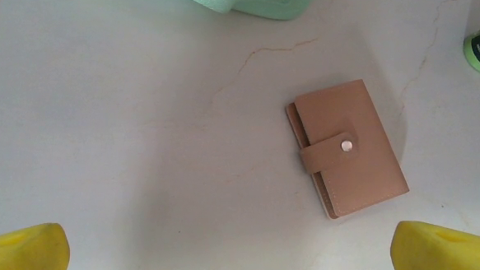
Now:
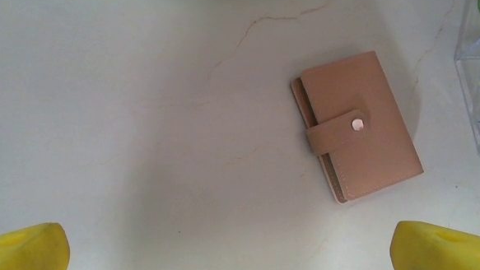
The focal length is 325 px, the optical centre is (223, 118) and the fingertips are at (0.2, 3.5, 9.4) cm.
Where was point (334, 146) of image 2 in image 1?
[325, 166]
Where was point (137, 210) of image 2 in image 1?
[140, 221]
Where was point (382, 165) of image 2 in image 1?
[370, 183]
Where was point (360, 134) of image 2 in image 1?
[349, 154]
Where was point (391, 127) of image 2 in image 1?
[378, 149]
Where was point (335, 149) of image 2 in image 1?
[326, 168]
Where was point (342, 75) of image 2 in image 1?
[333, 101]
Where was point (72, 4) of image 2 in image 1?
[91, 36]
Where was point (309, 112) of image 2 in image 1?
[303, 134]
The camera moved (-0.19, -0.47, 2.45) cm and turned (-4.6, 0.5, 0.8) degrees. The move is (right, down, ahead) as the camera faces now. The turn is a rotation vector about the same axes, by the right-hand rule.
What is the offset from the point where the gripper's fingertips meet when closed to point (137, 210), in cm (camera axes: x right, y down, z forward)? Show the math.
Match in image 1: (140, 221)
Lens distortion: small
With the camera's turn undone = (140, 221) rotated by (4.6, -0.5, -0.8) degrees = (140, 194)
Parallax in y = 194 − 210 = -16 px
Pixels from centre = 194 − 118 = 76 px
Depth = (focal length × move down − pixels from centre × move ahead) ÷ parallax = (325 × (-0.47) − 76 × 2.45) ÷ (-16) = (-152.75 − 186.2) ÷ (-16) = -338.95 ÷ (-16) = 21.2 cm
Right of the camera = (x − centre x) × depth ÷ focal length = (137 − 223) × 21.2 ÷ 325 = -5.6 cm
Down from the camera = (y − centre y) × depth ÷ focal length = (210 − 118) × 21.2 ÷ 325 = 6.0 cm
From the fingertips = (right, down, depth) − fingertips = (-5.6, 6.0, 21.2) − (0.2, 3.5, 9.4) = (-5.8, 2.5, 11.8) cm
Between the fingers? no
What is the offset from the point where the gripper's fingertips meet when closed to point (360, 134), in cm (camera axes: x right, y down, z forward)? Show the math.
Match in image 1: (349, 154)
Lens distortion: small
With the camera's turn undone = (349, 154) rotated by (4.6, -0.5, -0.8) degrees = (345, 126)
Parallax in x = 345 − 360 = -15 px
Pixels from centre = 345 − 223 = 122 px
Depth = (focal length × move right − pixels from centre × move ahead) ÷ parallax = (325 × (-0.19) − 122 × 2.45) ÷ (-15) = (-61.75 − 298.9) ÷ (-15) = -360.65 ÷ (-15) = 24.0 cm
Right of the camera = (x − centre x) × depth ÷ focal length = (360 − 223) × 24.0 ÷ 325 = 10.1 cm
Down from the camera = (y − centre y) × depth ÷ focal length = (134 − 118) × 24.0 ÷ 325 = 1.2 cm
From the fingertips = (right, down, depth) − fingertips = (10.1, 1.2, 24.0) − (0.2, 3.5, 9.4) = (9.9, -2.3, 14.6) cm
Between the fingers? no
